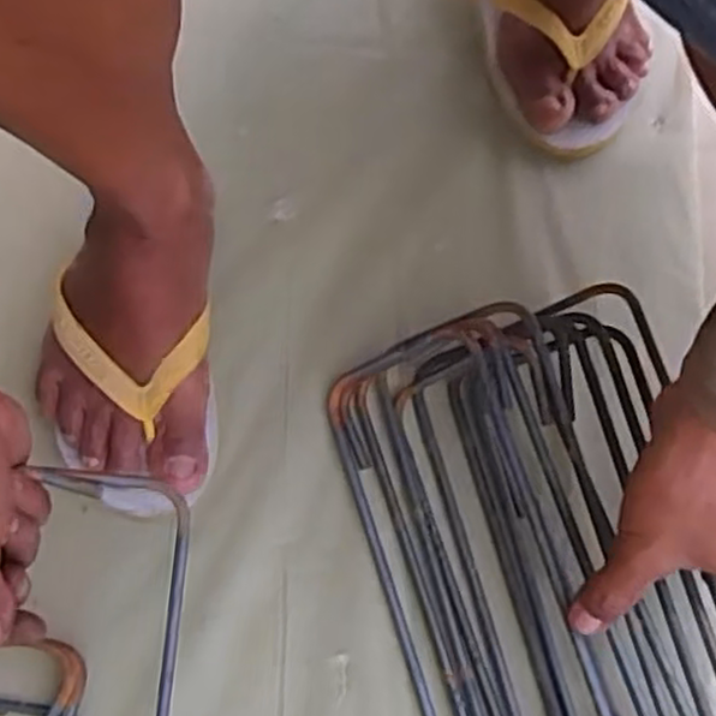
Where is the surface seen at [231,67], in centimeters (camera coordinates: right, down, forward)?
(-9.0, -19.9, 63.6)

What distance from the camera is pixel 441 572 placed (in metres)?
0.505

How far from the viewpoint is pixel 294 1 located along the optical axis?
67.2cm

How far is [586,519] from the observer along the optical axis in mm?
474

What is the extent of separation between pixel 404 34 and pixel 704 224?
264mm

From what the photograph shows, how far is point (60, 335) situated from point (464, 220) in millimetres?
281

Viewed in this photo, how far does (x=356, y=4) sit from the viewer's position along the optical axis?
0.698m

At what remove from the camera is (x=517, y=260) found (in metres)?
0.604

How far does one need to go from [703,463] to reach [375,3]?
472 mm

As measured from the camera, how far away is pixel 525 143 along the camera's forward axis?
65.3 centimetres

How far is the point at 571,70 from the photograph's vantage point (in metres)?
0.630

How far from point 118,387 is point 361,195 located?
230 mm

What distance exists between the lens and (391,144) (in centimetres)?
65.8

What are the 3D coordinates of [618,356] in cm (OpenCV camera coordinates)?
(14.8, 0.1, 51.5)

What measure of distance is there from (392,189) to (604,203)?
0.479 ft

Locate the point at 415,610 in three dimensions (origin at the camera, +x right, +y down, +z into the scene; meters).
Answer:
(0.033, 0.148, 0.496)

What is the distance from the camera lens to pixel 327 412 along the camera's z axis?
54.2cm

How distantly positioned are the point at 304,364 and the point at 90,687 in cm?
23.5
